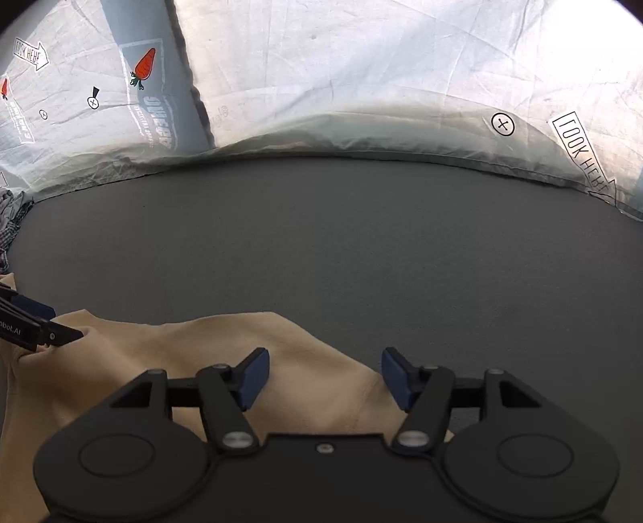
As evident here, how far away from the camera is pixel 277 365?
0.473ft

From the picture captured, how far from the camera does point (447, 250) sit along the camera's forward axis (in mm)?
224

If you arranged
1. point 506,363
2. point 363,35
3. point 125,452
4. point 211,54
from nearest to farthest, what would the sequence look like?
1. point 125,452
2. point 506,363
3. point 363,35
4. point 211,54

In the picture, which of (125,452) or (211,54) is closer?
(125,452)

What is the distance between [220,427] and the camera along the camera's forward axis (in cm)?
5.8

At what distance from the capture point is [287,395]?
135 mm

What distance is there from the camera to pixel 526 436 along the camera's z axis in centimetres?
4.8

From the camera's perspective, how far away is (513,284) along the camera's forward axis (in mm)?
196

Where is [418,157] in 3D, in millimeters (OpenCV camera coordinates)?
(99, -136, 301)

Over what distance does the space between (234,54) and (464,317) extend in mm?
333

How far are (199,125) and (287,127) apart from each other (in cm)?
12.0

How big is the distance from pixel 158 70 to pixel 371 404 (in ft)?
1.355

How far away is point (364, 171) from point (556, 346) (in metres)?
0.247

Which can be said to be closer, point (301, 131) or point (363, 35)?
point (363, 35)

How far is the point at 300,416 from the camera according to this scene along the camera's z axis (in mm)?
130

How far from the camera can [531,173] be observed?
26.9 centimetres

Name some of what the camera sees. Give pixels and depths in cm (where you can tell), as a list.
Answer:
- mat (342, 241): 24.1 cm
- pale printed sheet (362, 81): 26.1 cm
- checked grey cloth (10, 217)

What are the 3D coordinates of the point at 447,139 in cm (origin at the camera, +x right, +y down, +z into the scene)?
(13.2, -15.8, 28.9)
